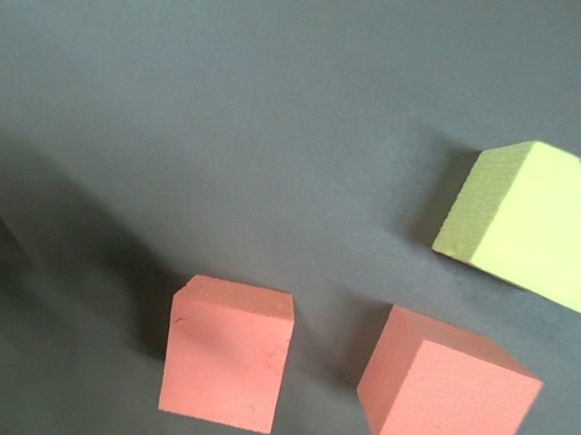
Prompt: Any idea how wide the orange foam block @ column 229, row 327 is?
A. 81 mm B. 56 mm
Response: B

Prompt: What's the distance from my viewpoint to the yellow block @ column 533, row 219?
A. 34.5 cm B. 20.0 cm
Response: B

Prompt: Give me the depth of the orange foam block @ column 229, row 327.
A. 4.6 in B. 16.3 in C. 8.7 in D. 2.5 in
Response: C

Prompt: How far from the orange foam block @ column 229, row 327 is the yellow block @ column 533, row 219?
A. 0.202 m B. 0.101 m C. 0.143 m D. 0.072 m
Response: C

